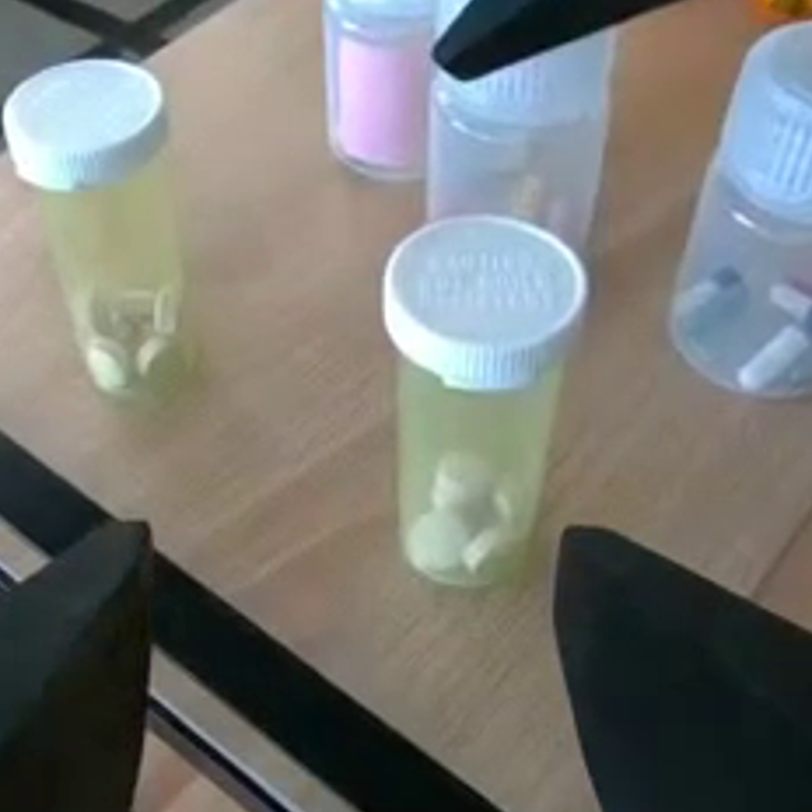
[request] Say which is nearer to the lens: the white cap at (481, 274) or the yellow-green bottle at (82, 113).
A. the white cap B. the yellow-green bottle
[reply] A
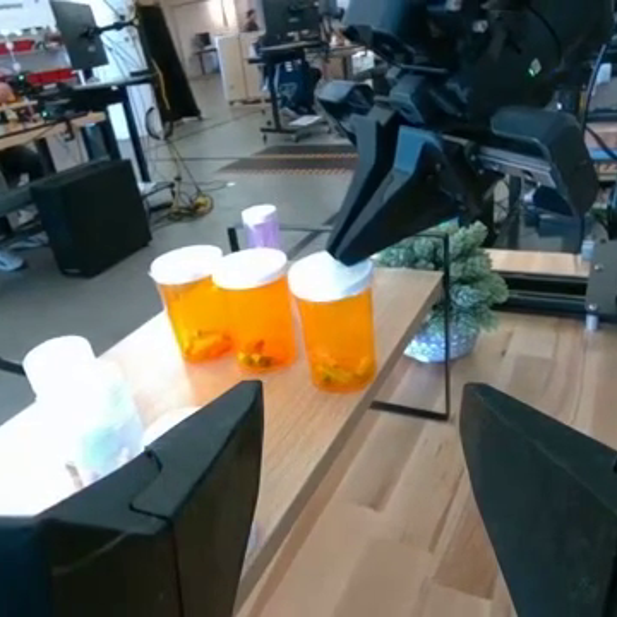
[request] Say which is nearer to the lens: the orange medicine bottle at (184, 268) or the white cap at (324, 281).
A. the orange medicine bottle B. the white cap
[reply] B
